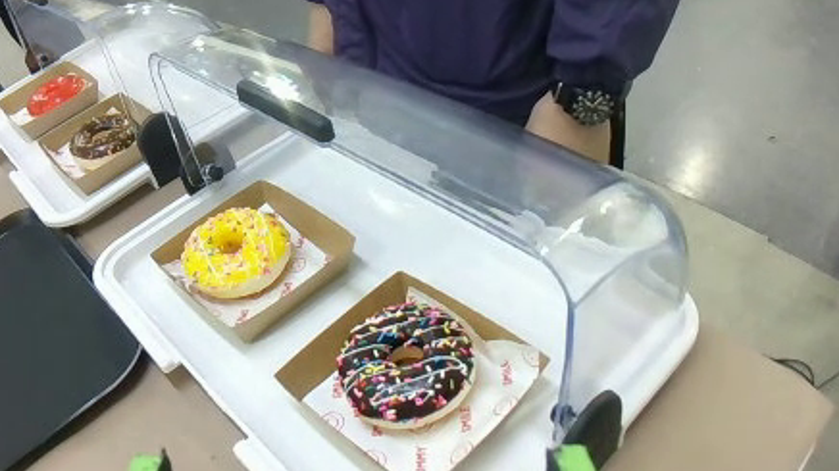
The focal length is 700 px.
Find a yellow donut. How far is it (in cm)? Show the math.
Location: (235, 256)
Edge pixels: (189, 277), (286, 229)
Span in pixels = √((286 − 189)² + (277 − 229)²) = 108 px
Physical span ≈ 8.8 cm
Distance = focal length × physical span ÷ span in pixels = 700 × 8.8 ÷ 108 = 57.0 cm
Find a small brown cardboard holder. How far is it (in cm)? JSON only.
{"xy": [247, 318], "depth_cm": 53.0}
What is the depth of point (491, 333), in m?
0.472
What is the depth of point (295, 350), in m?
0.525
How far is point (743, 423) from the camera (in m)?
0.375
